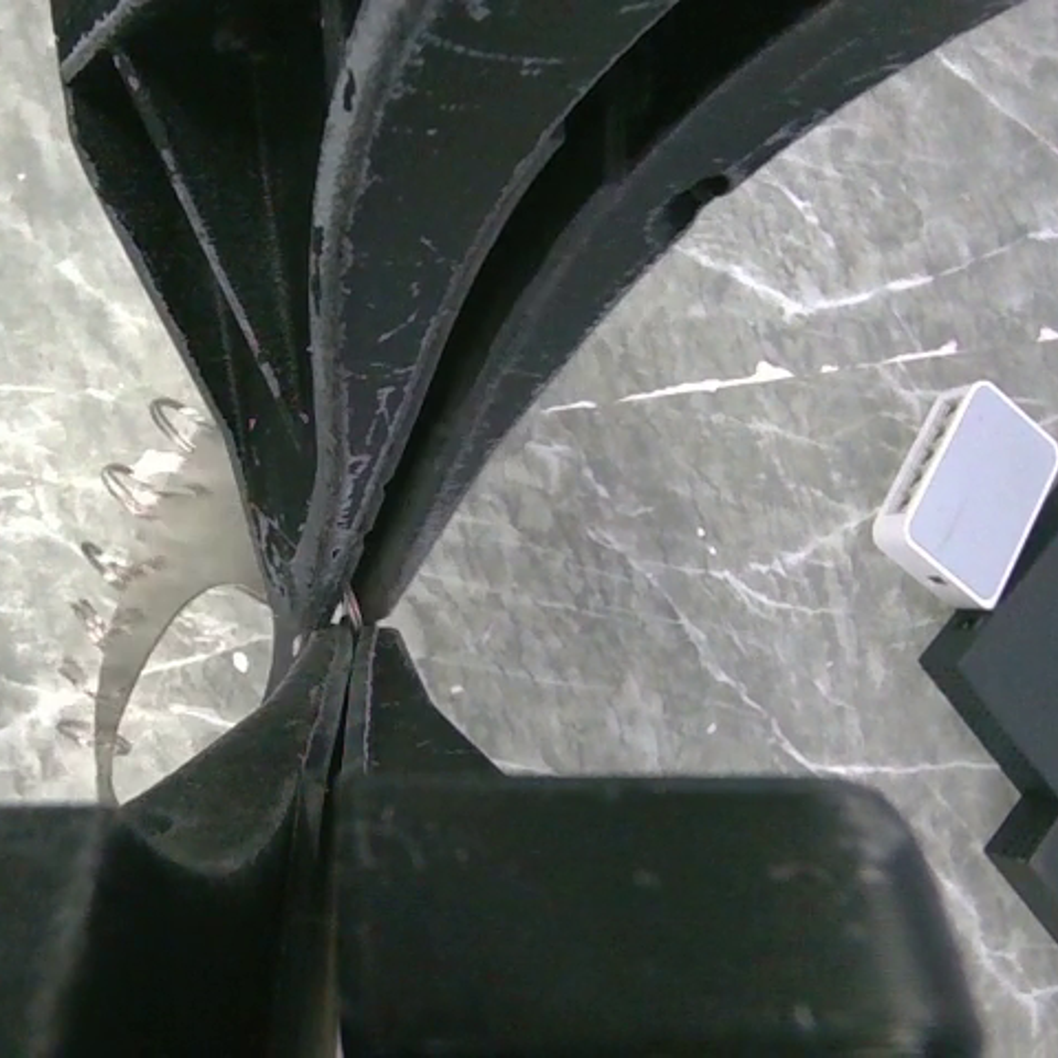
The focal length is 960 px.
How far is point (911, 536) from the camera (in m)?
0.474
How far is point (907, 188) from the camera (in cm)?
51.7
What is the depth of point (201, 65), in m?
0.105
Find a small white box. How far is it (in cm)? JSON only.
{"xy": [968, 494], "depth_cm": 48.5}
